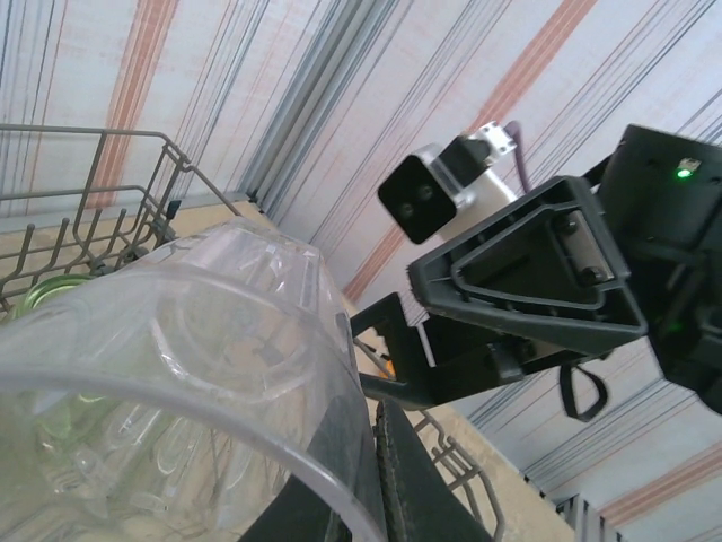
distance from camera to the surface at [643, 375] (meters) = 0.593
camera depth of the surface at [116, 256] (meters) = 0.483
sensor-to-surface at [232, 138] distance (meters) = 0.685
depth of the surface at [534, 465] (meters) = 0.691
